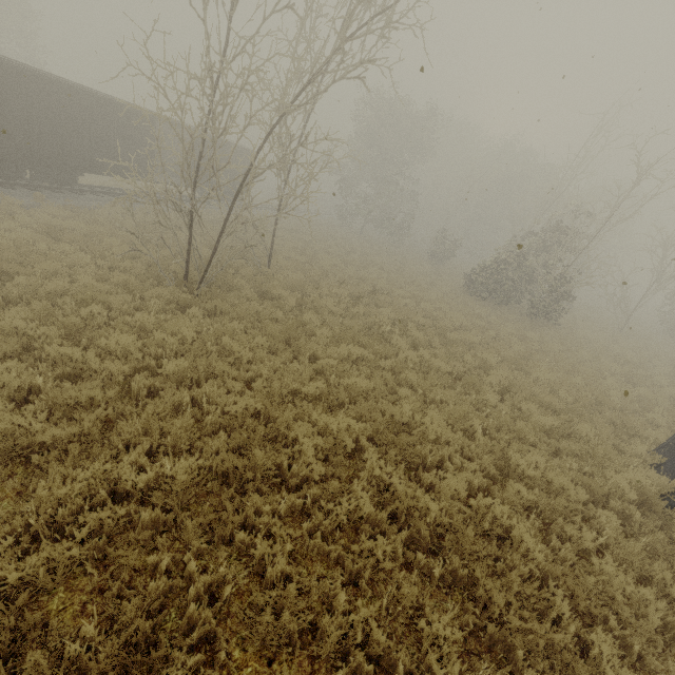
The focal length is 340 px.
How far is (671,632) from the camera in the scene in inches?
179

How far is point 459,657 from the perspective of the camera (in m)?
3.81

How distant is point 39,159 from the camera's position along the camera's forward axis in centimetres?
1526

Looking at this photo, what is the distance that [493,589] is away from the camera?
3924 mm

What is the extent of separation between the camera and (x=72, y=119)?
15859mm

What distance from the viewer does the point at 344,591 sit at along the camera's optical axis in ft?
12.6

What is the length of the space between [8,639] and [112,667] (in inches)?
44.2

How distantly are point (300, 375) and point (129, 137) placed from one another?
19321 mm

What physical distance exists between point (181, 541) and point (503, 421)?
7.16 meters

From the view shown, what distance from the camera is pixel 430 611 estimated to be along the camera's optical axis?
387 cm

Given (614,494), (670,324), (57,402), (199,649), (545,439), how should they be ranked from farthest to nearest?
1. (670,324)
2. (545,439)
3. (614,494)
4. (57,402)
5. (199,649)

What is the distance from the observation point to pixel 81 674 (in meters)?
2.95

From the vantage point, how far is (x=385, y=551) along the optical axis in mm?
4574

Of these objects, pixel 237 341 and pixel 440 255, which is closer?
pixel 237 341

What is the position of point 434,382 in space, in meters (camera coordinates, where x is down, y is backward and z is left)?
(1.16, -8.76, -2.50)

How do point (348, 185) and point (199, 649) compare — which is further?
point (348, 185)

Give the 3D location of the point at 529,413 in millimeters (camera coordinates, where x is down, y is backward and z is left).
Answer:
(2014, -8891, -5070)

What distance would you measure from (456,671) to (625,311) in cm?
2885

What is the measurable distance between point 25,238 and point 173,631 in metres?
13.0

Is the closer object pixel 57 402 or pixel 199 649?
pixel 199 649

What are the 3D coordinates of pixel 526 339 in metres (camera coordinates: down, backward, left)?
(0.07, -15.09, -8.46)

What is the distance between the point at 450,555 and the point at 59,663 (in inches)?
168

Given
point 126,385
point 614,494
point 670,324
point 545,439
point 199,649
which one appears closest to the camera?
point 199,649
